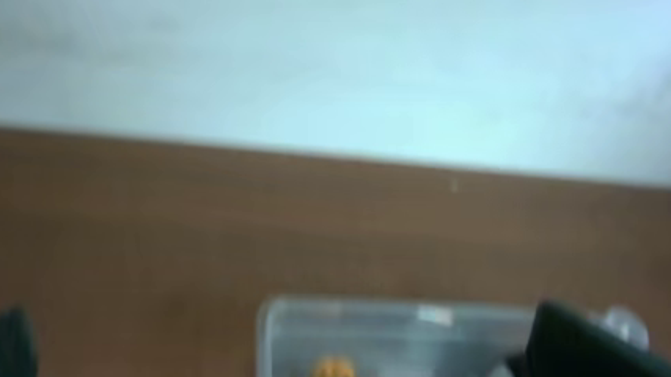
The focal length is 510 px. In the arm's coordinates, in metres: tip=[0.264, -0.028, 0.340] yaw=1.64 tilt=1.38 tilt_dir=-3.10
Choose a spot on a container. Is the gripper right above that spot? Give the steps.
Container: at (421, 347)
Spot straight below the gripper: below the picture
Offset right in the picture: about 0.177 m
Offset up in the picture: about 0.202 m
Picture right, in the arm's axes = (cos(yaw), sin(yaw)) = (cos(1.64), sin(1.64)) = (-0.069, 0.998)
Picture up, in the arm's axes = (-sin(yaw), cos(yaw)) = (-0.998, -0.069)
Move = offset right * picture right + offset up * picture up = 0.177 * (-0.069, 0.998) + 0.202 * (-0.998, -0.069) = (-0.214, 0.163) m
Target = tip + move = (0.264, -0.028) + (-0.214, 0.163) = (0.050, 0.135) m
Distance to move = sqrt((-0.214)^2 + 0.163^2) = 0.269 m
Lined up (within 0.02 m)? 0.269 >= 0.02, so no
